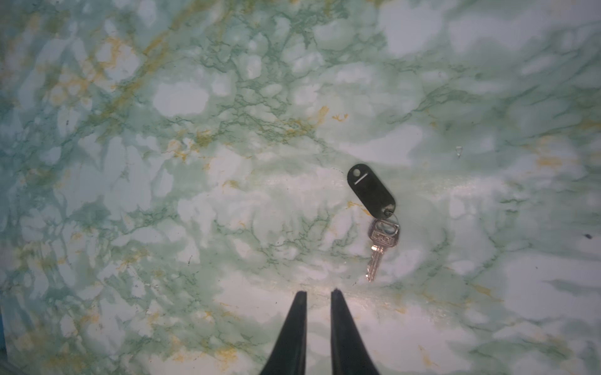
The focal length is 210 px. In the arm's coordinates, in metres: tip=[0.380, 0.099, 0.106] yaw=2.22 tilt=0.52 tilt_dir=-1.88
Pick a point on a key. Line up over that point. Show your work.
Key: pixel (379, 248)
Spot straight below the gripper: (315, 301)
Offset right in the picture ≈ 0.026 m
Offset up in the picture ≈ -0.006 m, after correcting for the viewing angle (in raw pixels, the point is above the landing spot)
Picture right, in the arm's axes = (cos(yaw), sin(yaw)) = (cos(2.22), sin(2.22)) = (-0.605, 0.797)
Picture up, in the arm's axes = (-sin(yaw), cos(yaw)) = (-0.797, -0.605)
Move = offset right × picture right + offset up × picture up = 0.026 × (-0.605, 0.797) + (-0.006) × (-0.797, -0.605) = (-0.011, 0.024) m
Goal = tip + move = (0.380, 0.099) + (-0.011, 0.024) = (0.369, 0.123) m
Length of the move = √((-0.011)² + 0.024²) = 0.026 m
Lined up before the move (within 0.02 m)? 0.026 ≥ 0.02, so no
